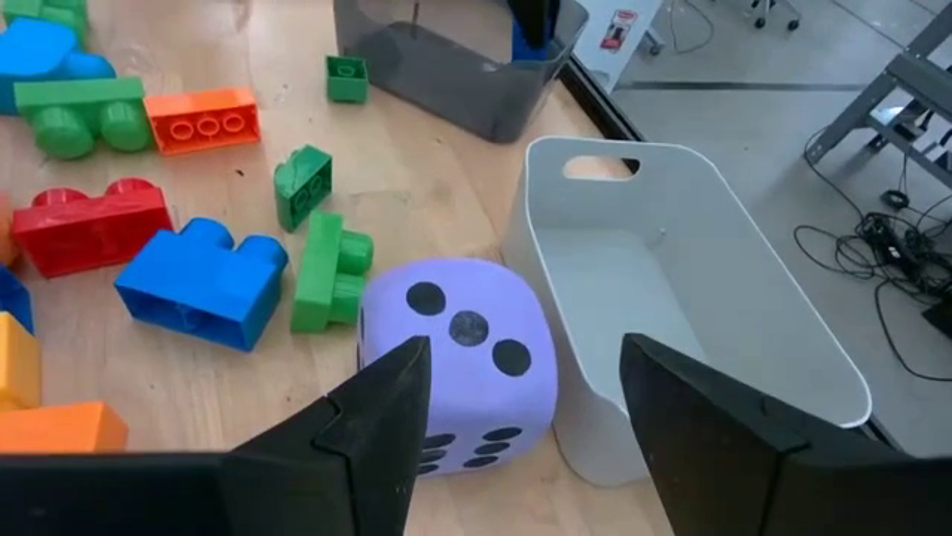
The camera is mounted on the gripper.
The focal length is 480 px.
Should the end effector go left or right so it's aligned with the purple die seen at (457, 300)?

I'd say left.

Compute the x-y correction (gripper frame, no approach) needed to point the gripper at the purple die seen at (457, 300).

To line the gripper up with the purple die seen at (457, 300) in its own frame, it should move 2.0 cm left and 3.1 cm down.

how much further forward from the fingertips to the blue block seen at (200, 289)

I'd say 12.1 cm.

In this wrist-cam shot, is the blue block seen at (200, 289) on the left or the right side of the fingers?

From what I can see, left.

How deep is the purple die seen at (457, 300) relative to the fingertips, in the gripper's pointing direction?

9.8 cm or so.

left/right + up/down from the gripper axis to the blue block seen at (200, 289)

It's 14.7 cm left and 3.6 cm down in the gripper's frame.

